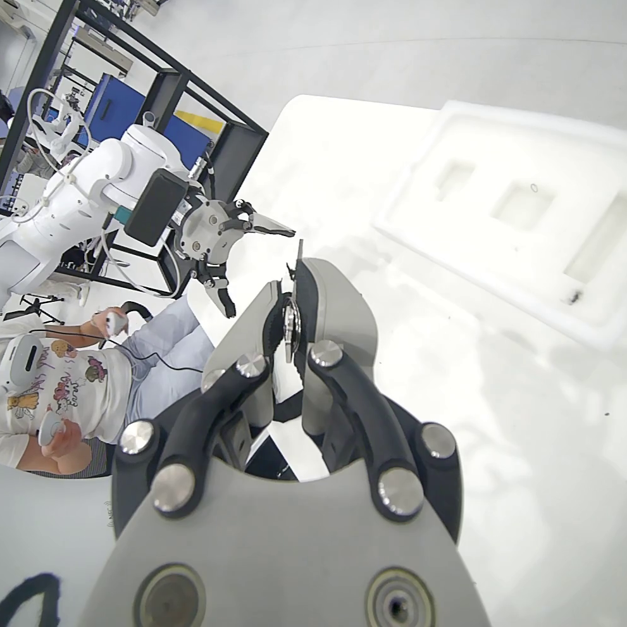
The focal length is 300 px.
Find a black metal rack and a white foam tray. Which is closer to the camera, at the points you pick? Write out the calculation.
Black metal rack: pixel (242, 138), depth ≈ 121.2 cm
White foam tray: pixel (545, 210), depth ≈ 31.8 cm
Comparison: 31.8 < 121.2
Closer to the camera: white foam tray
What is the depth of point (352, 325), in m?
0.095
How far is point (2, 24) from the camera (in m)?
3.652
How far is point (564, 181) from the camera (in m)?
0.311
